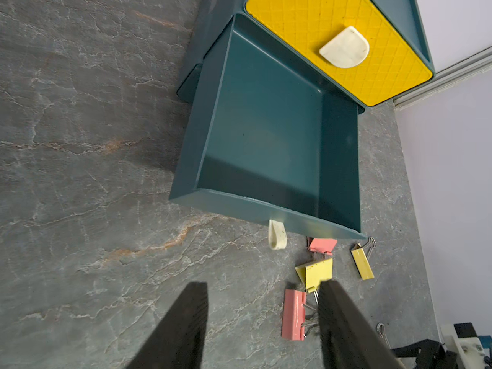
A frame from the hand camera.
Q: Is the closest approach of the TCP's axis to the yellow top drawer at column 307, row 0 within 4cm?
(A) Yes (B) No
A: B
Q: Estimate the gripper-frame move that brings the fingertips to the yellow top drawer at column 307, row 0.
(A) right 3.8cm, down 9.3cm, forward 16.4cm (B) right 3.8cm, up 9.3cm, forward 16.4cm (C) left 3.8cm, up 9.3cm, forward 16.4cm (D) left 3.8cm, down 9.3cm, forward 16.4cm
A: B
